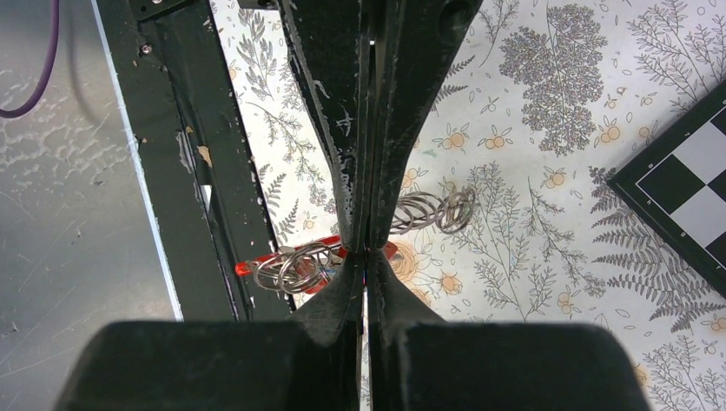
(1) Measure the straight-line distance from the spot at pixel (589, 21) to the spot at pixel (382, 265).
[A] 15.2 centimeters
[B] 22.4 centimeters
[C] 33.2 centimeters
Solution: C
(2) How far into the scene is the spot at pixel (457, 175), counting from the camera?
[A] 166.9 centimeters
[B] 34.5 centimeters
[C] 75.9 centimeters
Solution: B
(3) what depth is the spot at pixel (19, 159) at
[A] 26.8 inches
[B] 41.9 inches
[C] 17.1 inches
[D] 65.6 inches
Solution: C
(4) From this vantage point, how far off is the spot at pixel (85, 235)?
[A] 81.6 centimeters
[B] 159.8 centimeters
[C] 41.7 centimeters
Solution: C
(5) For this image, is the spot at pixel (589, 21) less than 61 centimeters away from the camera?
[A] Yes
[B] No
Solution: A
